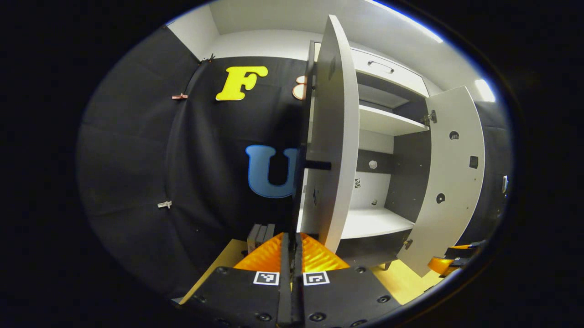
- What is the true 3D distance from the point at [319, 165] to the surface at [246, 197] in millimeters? Reply in plain English.
- About 406 mm.
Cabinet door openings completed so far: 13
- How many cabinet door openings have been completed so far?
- 13 cabinet door openings have been completed so far.
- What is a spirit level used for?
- It is used to check whether a surface is level or upright.
- How far away from the viewer does the surface at [272, 158] sit in millimeters? Reply in plain English.
- I'd estimate 460 mm.
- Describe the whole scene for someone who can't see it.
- A round fisheye view shows a pale cabinet with its doors standing open and mostly bare shelves inside. To the left, dark fabric hangs with large colourful letters on it. Two orange gripper fingertips with black-and-white square markers below them point in from the bottom.
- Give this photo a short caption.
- Open white cabinet beside a black curtain
- As seen in the photo, which lies farther from the camera: the point at [319, 165] or the surface at [284, 79]? Reply in plain English.
- Probably the surface at [284, 79].
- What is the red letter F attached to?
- The F is yellow, on black fabric.
